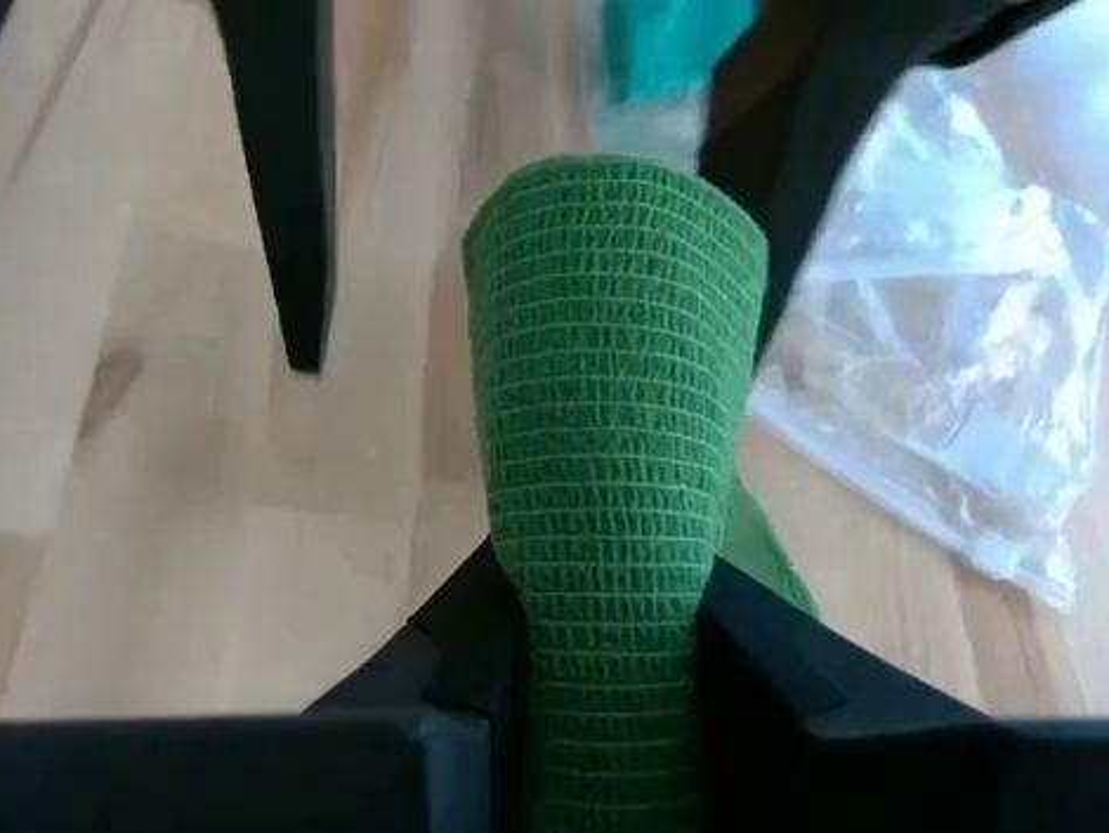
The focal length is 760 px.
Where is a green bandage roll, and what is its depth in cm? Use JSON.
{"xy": [614, 251], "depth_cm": 8.4}
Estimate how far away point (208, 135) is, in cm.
23.9
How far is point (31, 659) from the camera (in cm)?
16.8
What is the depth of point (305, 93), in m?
0.09
